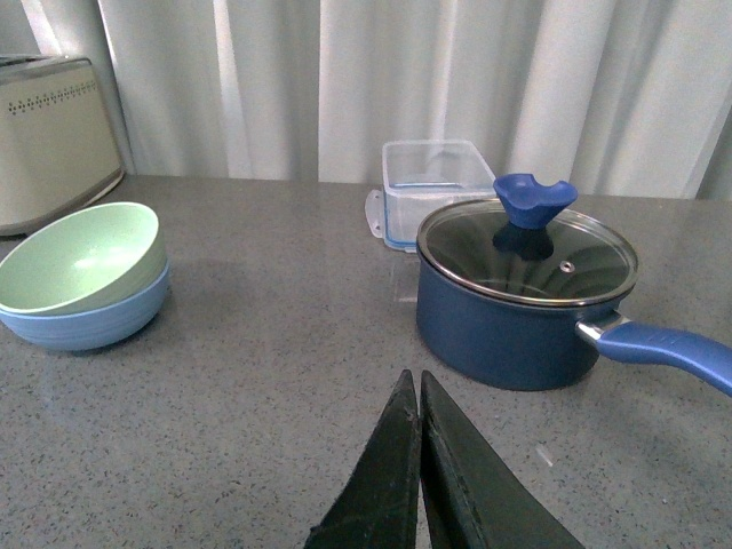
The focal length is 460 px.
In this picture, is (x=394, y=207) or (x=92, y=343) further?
(x=394, y=207)

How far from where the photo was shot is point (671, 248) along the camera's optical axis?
0.565 meters

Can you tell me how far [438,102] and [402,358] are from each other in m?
0.444

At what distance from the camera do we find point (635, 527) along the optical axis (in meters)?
0.262

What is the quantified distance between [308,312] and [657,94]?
58.8 cm

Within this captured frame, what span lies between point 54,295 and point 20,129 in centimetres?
24.3

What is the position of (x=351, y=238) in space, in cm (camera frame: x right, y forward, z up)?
(-1.9, 57.5, 5.2)

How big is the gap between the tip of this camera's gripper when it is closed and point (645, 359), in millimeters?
237

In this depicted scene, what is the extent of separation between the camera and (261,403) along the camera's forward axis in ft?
1.117

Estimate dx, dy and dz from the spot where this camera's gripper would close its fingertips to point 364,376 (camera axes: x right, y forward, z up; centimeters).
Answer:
(-1.0, 26.5, -5.5)

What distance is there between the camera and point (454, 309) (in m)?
0.338

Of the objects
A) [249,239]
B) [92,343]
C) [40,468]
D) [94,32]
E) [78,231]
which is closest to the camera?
[40,468]

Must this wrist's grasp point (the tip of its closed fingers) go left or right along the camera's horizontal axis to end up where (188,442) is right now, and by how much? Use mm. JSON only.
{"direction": "left", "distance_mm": 130}

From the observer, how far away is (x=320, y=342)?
401mm

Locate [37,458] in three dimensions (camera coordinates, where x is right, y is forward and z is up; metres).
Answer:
(-0.218, 0.299, -0.118)

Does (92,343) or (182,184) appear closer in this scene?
(92,343)

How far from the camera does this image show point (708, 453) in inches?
12.07

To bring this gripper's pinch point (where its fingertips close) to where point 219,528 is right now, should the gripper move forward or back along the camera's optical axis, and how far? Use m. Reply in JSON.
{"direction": "forward", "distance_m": 0.159}

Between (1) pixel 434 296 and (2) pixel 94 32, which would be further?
(2) pixel 94 32

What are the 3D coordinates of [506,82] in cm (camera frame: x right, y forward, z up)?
(20.3, 66.0, 28.8)

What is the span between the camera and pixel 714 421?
1.081 feet

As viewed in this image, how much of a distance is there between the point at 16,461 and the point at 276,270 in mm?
279

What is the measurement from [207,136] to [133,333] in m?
0.450

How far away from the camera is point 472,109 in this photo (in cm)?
66.9

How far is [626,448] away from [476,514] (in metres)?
0.307

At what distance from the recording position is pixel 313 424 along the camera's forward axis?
1.063ft

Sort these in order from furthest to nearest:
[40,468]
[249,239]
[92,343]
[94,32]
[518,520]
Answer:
1. [94,32]
2. [249,239]
3. [92,343]
4. [40,468]
5. [518,520]
